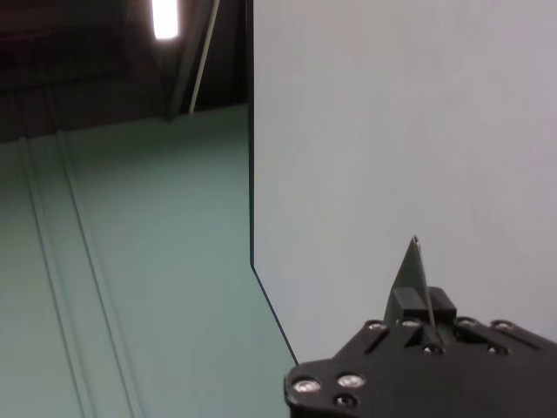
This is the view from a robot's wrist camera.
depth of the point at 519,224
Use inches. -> Its depth is about 10.3 in.
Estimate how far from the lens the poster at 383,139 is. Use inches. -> About 14.5 in.
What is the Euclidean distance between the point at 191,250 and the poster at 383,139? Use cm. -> Roughly 125.0 cm in a straight line.
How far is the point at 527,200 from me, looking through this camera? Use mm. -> 251 mm.
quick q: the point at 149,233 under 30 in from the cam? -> no
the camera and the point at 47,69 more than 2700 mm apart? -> no
